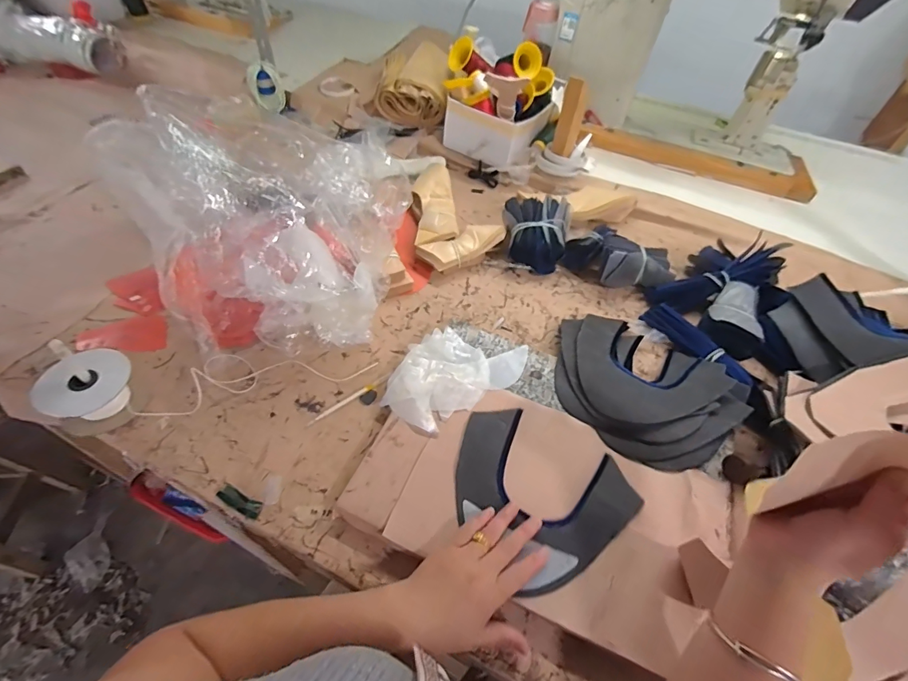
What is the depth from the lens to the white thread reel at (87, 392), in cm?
50.5
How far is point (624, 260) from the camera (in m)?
0.662
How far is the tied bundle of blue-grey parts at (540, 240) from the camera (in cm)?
71.3
